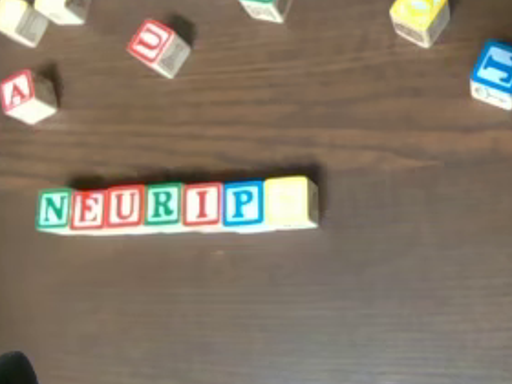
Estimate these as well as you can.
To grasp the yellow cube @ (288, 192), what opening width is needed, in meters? 0.035 m
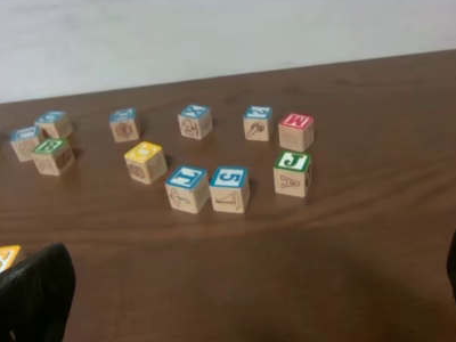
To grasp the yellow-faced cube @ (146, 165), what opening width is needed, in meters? 0.041 m
